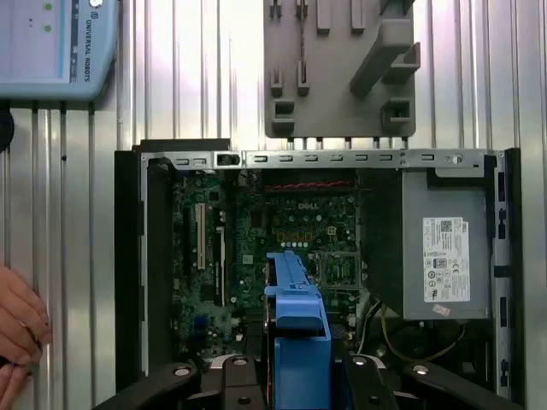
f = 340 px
est. distance the blue carrier located at 295,320 to the grey power supply located at 444,248:
23.6 cm
larger camera distance the green motherboard located at 257,231 or the blue carrier located at 295,320:
The green motherboard
the grey power supply located at 444,248 est. width:
13.9 cm
